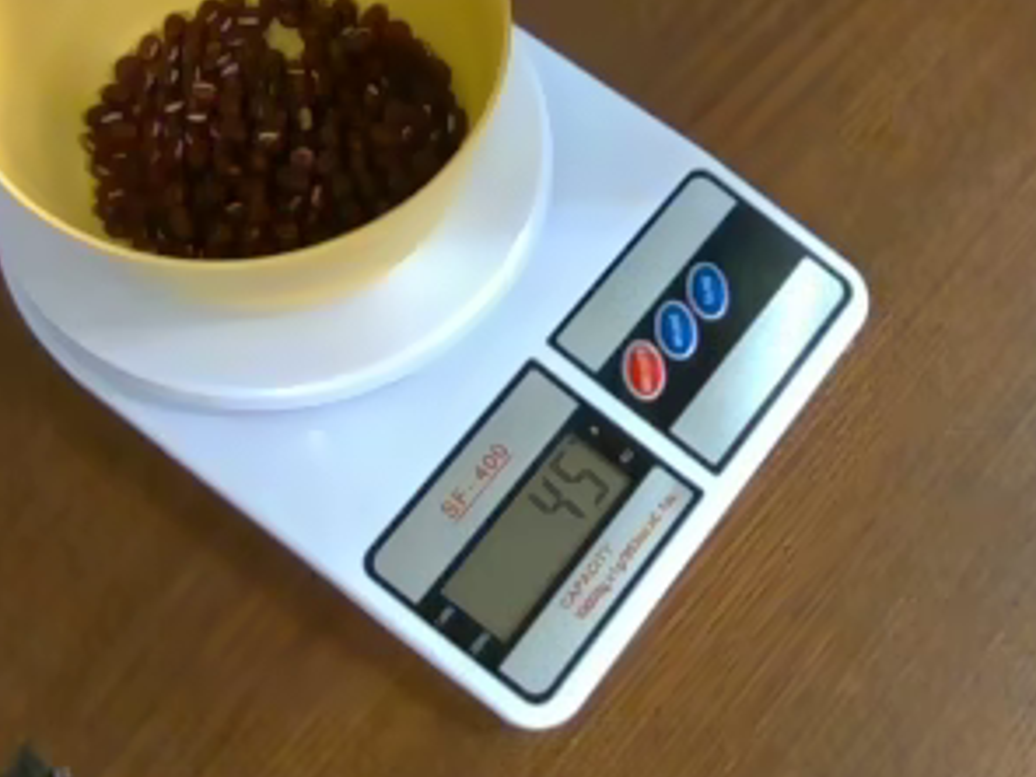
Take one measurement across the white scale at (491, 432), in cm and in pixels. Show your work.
Real span ≈ 15.2 cm
Opposite edges: (237, 506), (573, 67)
Span in pixels = sqrt((573 - 237)^2 + (506 - 67)^2) = 553 px
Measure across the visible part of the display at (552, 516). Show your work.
Real span ≈ 5.1 cm
Opposite edges: (472, 618), (600, 456)
Span in pixels = sqrt((600 - 472)^2 + (618 - 456)^2) = 206 px
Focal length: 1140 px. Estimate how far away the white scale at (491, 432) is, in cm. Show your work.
Depth = focal length * real span / span in pixels = 1140 * 15.2 / 553 = 31.3 cm
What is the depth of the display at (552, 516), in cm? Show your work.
Depth = focal length * real span / span in pixels = 1140 * 5.1 / 206 = 28.2 cm
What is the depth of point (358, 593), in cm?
27.1
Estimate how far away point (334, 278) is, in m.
0.254
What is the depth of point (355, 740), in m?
0.280
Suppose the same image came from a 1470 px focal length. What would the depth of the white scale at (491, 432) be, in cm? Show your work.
Depth = focal length * real span / span in pixels = 1470 * 15.2 / 553 = 40.4 cm
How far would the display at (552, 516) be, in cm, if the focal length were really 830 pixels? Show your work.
Depth = focal length * real span / span in pixels = 830 * 5.1 / 206 = 20.5 cm
